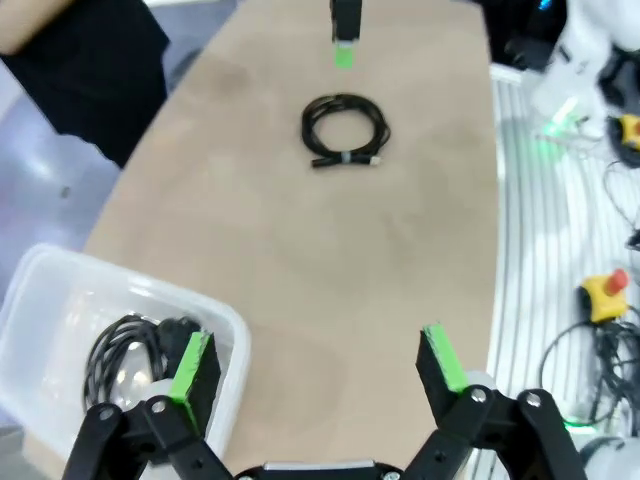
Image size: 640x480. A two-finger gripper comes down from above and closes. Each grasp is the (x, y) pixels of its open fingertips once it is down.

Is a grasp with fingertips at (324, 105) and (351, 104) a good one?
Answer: No

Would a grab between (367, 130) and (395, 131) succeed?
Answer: Yes

